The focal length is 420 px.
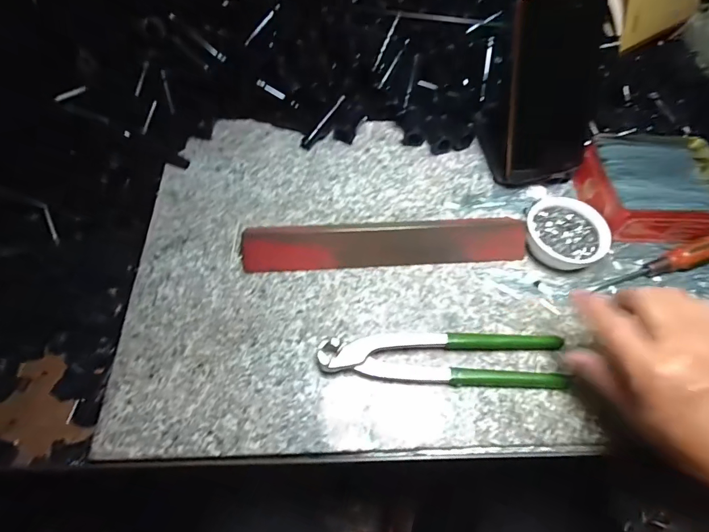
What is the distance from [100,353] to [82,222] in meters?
0.14

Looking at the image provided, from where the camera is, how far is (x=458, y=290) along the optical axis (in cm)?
37.7

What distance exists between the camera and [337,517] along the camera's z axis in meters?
0.78

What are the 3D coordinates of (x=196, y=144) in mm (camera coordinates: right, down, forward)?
(-174, -134, 460)

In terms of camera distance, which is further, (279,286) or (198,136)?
(198,136)

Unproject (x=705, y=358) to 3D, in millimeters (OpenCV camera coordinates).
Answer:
(203, 54, 241)

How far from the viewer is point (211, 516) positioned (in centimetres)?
62.7

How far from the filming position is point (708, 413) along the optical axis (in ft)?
0.76

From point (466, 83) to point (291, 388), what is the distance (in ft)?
1.27

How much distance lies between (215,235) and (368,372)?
0.20 m

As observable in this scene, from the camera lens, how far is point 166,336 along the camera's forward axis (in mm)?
345

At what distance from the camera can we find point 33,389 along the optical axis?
347mm

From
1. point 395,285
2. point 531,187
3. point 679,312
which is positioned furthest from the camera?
point 531,187

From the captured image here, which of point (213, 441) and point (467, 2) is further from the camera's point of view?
point (467, 2)

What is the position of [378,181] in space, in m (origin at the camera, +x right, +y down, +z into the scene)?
(0.025, -0.089, 0.440)

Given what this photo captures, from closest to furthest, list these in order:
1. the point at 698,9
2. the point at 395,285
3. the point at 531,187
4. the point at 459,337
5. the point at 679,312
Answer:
the point at 679,312 < the point at 459,337 < the point at 395,285 < the point at 531,187 < the point at 698,9

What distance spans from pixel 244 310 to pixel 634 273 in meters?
0.36

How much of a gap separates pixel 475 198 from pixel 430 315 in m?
0.15

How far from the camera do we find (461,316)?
365 mm

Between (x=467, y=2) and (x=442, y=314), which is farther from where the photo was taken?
(x=467, y=2)

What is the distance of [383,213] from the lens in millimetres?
420

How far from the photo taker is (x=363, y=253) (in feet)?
1.25

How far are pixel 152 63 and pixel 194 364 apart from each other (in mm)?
319
